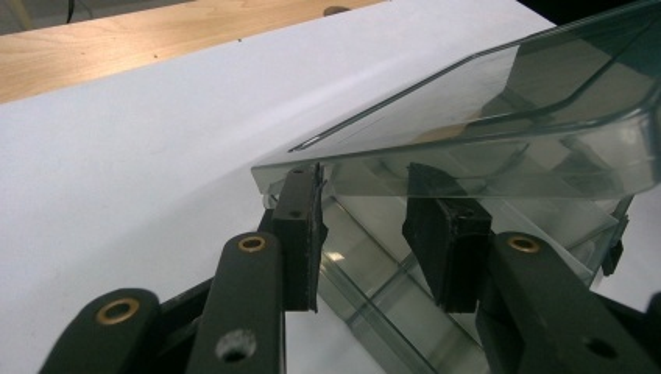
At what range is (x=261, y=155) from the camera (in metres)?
0.214

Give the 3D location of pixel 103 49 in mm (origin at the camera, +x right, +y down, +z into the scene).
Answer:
(-183, -112, 271)

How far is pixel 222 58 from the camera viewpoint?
261 mm

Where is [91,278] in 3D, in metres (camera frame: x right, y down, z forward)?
(-0.109, 0.041, 0.152)

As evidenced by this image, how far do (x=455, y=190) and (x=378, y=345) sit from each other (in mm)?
108

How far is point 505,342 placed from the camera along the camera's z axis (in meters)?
0.068

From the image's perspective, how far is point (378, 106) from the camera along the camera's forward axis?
254 millimetres

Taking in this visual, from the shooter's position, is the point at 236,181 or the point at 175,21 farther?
the point at 175,21

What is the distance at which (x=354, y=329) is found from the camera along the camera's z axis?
156 millimetres

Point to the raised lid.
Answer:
[482,117]

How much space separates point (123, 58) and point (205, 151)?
0.138m

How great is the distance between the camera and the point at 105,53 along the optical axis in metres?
0.268

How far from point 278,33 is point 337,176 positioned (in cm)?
22.7

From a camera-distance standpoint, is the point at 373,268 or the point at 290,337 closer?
the point at 290,337

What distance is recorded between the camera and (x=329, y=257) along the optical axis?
0.600ft

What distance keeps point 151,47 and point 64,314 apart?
8.92 inches

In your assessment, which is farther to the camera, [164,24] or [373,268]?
[164,24]

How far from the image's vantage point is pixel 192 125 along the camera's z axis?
21.6cm
